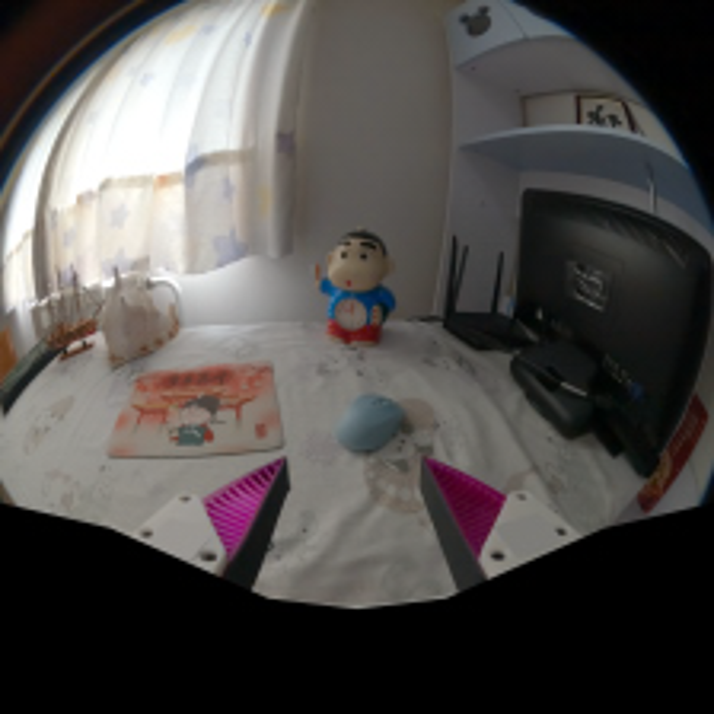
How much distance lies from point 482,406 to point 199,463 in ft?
1.323

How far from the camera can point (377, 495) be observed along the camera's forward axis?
10.31 inches

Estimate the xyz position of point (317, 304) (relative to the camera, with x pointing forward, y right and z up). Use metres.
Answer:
(0.858, -0.125, 0.160)

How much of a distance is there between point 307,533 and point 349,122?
3.023ft

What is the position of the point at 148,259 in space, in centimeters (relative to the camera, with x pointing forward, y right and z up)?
(64.9, -65.7, 30.1)

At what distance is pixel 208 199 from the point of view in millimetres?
529

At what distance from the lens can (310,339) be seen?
0.553 metres

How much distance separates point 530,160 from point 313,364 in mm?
812

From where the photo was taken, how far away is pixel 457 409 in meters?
0.393

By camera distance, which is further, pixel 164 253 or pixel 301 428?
pixel 164 253

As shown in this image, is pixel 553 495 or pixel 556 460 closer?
pixel 553 495

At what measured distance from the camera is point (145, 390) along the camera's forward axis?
35.8 cm

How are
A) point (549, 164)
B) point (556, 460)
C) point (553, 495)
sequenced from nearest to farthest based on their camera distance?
1. point (553, 495)
2. point (556, 460)
3. point (549, 164)

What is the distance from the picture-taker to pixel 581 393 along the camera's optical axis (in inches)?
12.18

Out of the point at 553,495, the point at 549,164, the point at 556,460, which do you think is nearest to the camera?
the point at 553,495

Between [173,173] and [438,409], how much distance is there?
2.756 feet

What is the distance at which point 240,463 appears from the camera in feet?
0.919

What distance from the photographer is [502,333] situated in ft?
1.907

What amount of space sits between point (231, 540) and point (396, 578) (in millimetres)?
183

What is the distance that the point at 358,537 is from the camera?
8.57 inches

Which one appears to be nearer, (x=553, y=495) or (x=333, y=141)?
(x=553, y=495)

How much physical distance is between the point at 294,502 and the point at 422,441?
6.86 inches

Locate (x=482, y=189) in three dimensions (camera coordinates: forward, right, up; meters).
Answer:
(0.690, 0.391, 0.517)
